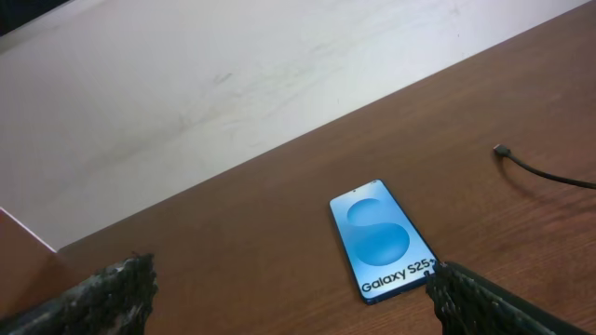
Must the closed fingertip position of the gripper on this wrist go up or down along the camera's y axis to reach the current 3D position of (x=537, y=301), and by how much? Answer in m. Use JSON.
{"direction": "down", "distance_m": 0.062}

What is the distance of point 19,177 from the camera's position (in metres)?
0.595

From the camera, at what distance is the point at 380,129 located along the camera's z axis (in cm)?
51.7

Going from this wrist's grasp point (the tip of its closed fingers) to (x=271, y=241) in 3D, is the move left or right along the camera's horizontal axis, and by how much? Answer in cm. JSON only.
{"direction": "left", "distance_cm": 3.5}

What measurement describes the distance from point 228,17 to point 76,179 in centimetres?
44.6

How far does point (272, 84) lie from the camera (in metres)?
0.582

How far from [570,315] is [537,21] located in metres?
0.632

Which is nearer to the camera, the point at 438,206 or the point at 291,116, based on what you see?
the point at 438,206

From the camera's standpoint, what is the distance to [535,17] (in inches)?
23.39

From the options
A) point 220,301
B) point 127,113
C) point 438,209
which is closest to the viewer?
point 438,209

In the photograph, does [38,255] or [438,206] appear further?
[38,255]

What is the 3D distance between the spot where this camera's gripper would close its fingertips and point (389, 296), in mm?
204

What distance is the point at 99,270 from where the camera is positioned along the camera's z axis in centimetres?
52.2

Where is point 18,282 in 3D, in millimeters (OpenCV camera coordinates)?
(-548, 224, 585)

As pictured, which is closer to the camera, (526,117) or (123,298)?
(123,298)

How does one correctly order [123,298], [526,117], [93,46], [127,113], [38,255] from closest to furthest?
[123,298] < [526,117] < [93,46] < [127,113] < [38,255]

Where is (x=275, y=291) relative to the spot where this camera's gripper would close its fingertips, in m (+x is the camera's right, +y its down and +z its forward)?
(-0.024, 0.099, 0.229)

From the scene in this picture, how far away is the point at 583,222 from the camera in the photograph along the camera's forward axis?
0.812ft

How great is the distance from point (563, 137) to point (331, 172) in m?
0.282

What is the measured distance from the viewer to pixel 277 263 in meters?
0.358

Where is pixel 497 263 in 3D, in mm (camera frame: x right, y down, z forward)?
(166, 80, 249)

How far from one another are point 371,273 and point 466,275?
0.707ft

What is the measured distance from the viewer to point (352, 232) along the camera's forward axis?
1.124 ft

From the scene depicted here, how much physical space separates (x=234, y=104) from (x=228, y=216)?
0.225 metres

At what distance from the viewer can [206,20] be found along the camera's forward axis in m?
0.519

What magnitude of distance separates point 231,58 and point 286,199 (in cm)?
28.4

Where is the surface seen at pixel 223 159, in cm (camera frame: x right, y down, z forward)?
(-15.9, -1.8, 63.6)
